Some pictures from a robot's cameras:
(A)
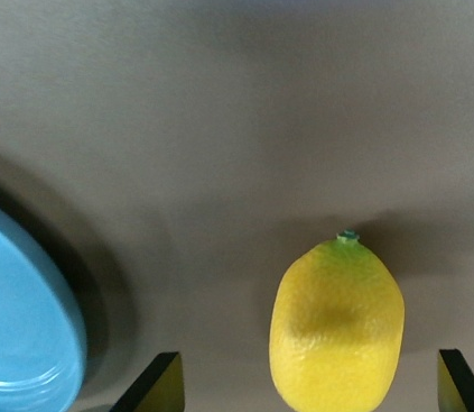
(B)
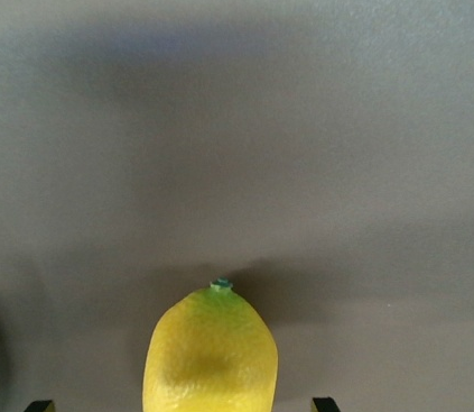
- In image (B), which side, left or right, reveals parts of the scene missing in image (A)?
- right
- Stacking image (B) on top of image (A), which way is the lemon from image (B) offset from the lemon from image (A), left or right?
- left
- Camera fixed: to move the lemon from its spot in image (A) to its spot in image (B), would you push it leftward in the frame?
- yes
